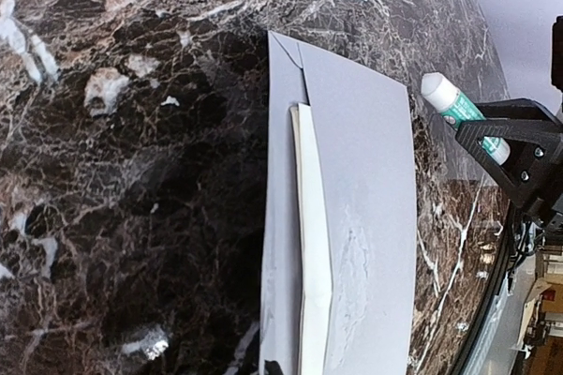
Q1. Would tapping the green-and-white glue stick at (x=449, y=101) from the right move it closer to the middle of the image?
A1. Yes

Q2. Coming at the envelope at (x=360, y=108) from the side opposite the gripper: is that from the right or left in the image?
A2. Right

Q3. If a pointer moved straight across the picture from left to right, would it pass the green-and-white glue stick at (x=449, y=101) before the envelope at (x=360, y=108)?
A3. No

